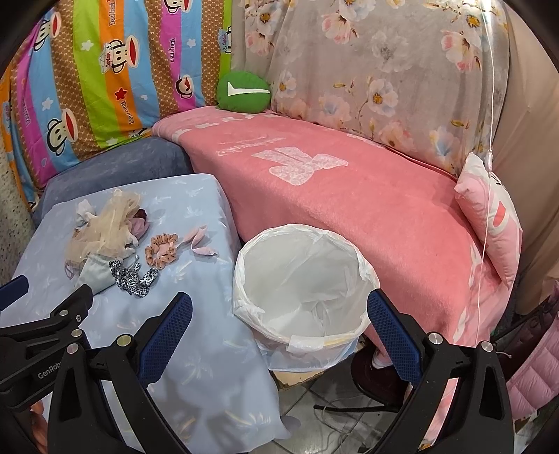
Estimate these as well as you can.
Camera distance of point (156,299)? approximately 11.6 inches
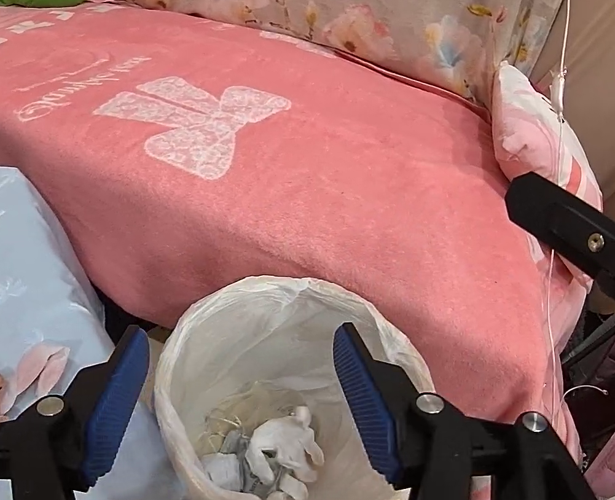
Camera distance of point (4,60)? approximately 18.3 inches
